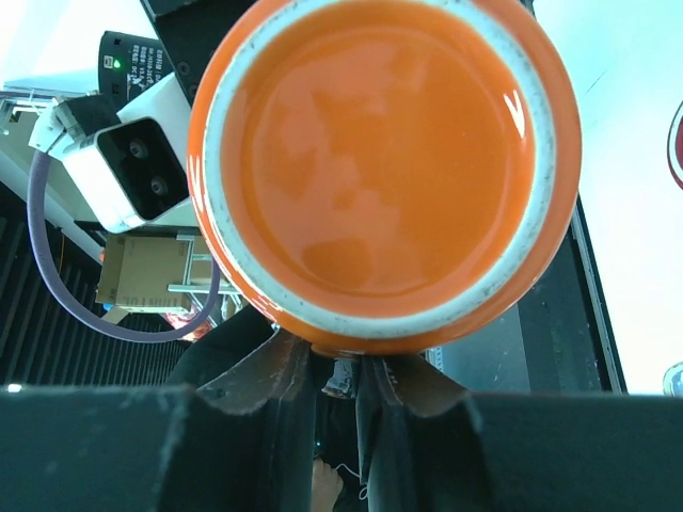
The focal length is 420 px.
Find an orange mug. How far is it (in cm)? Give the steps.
Location: (385, 152)
Edge pixels: (189, 177), (577, 177)
Apparent size = 577 - 189 = 388 px
True size: about 8.4 cm
Depth = focal length * true size / apparent size = 420 * 8.4 / 388 = 9.1 cm
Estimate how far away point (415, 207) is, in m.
0.094
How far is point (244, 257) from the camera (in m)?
0.090
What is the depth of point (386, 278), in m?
0.094
